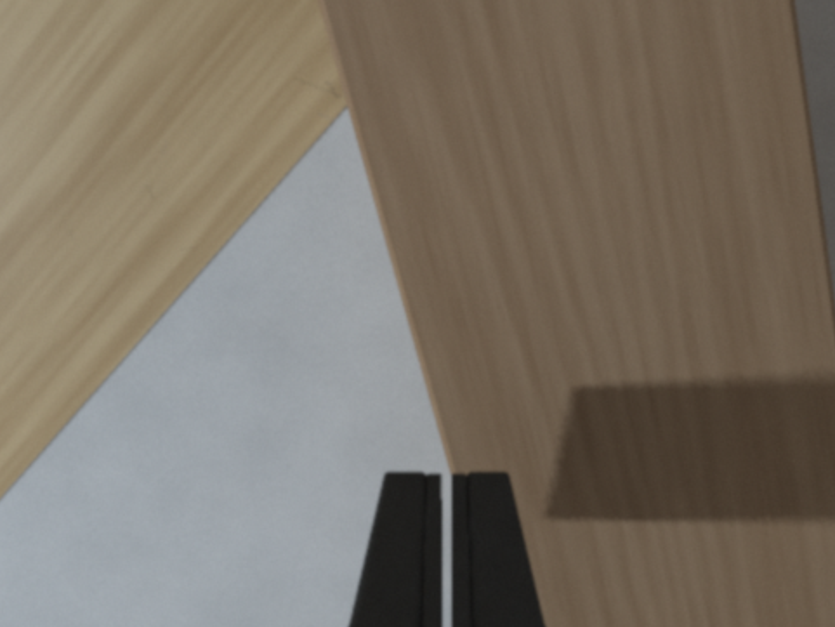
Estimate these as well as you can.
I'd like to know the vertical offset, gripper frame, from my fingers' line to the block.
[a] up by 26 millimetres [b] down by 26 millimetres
a
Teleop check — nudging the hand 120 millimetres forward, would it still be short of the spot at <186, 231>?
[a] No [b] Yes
a
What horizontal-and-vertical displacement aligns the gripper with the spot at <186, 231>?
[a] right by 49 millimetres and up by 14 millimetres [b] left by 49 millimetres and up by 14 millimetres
b
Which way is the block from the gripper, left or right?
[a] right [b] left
a
